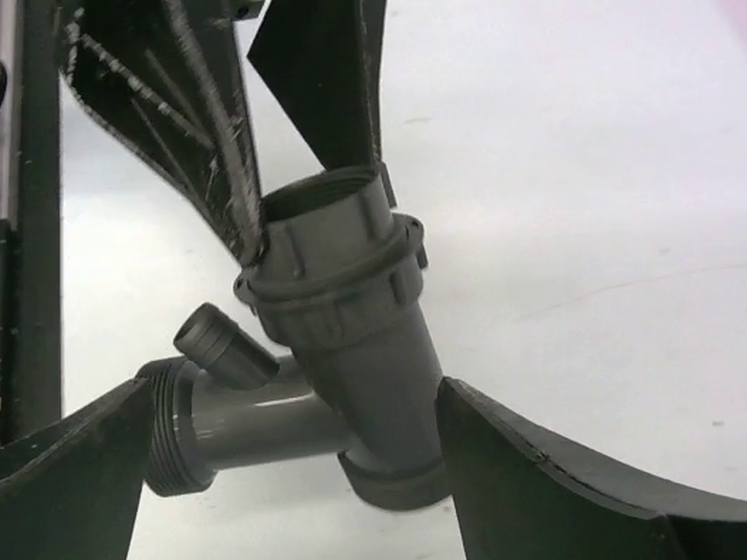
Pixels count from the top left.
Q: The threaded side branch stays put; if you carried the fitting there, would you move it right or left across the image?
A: Left.
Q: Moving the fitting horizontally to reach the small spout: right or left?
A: Left.
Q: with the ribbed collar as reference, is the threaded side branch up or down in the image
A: Down.
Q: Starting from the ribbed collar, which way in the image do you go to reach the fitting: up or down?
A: Down.
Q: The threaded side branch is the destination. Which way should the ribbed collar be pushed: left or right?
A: Left.
